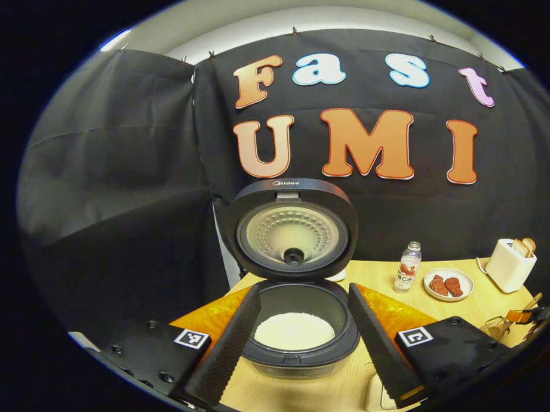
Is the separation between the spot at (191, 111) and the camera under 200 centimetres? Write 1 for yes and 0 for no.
1
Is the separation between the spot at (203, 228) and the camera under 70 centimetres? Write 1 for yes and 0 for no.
0
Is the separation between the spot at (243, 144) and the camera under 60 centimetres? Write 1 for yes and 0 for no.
0
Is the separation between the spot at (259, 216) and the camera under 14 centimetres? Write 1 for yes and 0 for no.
0
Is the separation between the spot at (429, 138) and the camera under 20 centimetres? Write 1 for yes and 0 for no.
0
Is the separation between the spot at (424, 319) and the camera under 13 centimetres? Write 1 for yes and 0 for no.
1
